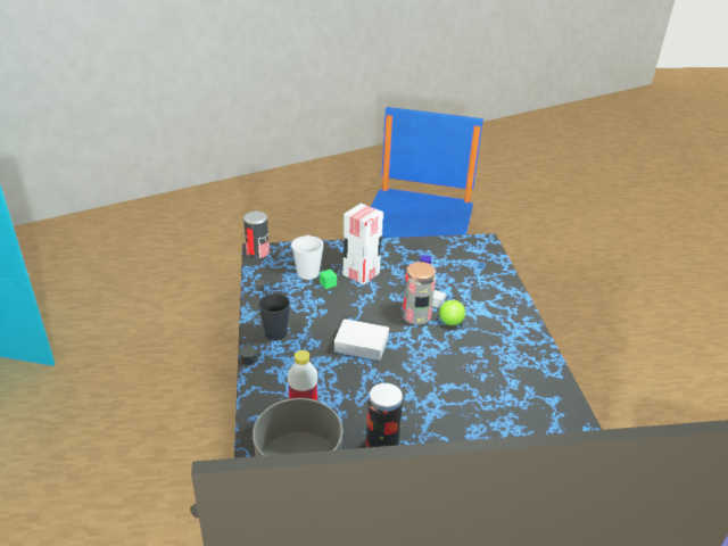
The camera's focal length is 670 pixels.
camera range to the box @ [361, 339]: 160 cm
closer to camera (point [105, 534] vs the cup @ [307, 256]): the cup @ [307, 256]
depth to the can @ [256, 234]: 188 cm
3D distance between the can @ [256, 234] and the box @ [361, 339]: 48 cm
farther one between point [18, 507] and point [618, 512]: point [18, 507]
